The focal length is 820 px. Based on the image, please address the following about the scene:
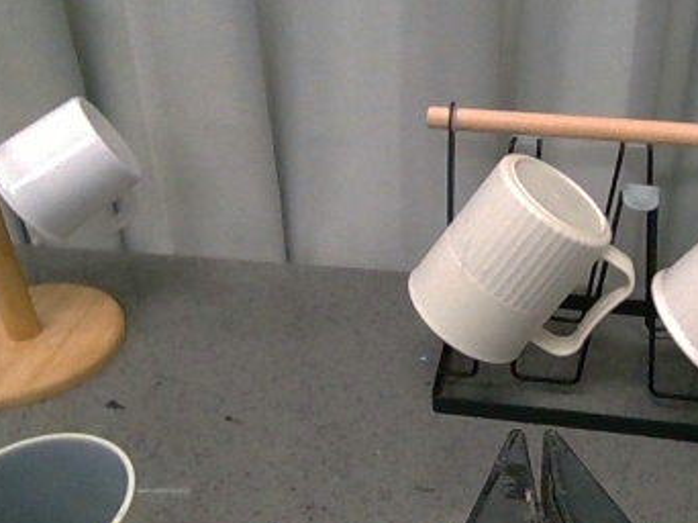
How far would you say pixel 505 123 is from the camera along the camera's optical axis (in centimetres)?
47.0

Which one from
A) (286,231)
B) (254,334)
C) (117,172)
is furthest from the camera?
(286,231)

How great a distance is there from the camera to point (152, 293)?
655 mm

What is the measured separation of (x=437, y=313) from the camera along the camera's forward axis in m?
0.459

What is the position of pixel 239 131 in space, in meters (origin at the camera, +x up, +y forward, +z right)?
(0.097, 0.623, -0.080)

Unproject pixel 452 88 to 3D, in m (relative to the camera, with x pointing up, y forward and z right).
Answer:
(0.122, 0.571, 0.073)

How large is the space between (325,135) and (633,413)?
0.994 feet

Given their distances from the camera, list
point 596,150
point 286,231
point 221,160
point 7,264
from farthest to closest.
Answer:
point 286,231 > point 221,160 > point 7,264 > point 596,150

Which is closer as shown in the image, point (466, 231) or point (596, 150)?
point (466, 231)

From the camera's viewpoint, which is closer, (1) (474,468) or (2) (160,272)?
(1) (474,468)

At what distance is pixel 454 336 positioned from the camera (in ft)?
1.497

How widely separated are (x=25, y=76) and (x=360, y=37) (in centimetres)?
24.9

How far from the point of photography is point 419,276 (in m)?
0.477

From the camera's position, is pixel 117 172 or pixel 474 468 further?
pixel 117 172

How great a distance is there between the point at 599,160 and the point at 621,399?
154mm

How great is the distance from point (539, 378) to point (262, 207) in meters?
0.267

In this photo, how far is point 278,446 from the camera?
49.9 centimetres

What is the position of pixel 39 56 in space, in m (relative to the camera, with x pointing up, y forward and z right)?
(0.148, 0.616, -0.221)

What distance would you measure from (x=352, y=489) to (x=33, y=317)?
0.881 feet

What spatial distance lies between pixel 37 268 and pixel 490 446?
415 mm

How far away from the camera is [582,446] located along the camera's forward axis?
1.568 feet

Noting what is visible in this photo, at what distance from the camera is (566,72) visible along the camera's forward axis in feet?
1.848

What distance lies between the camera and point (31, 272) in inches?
27.33
